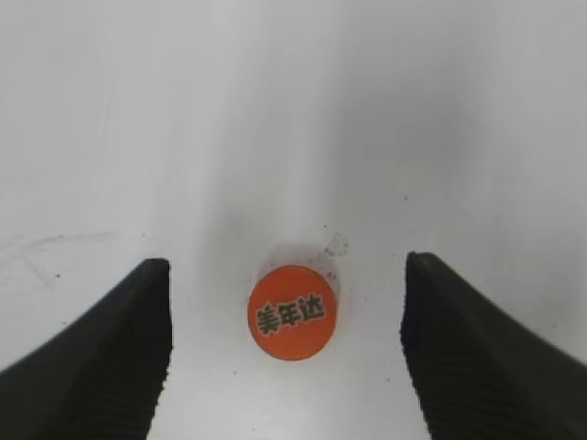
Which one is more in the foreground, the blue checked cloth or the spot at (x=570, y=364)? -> not in frame
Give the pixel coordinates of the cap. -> (x=289, y=313)
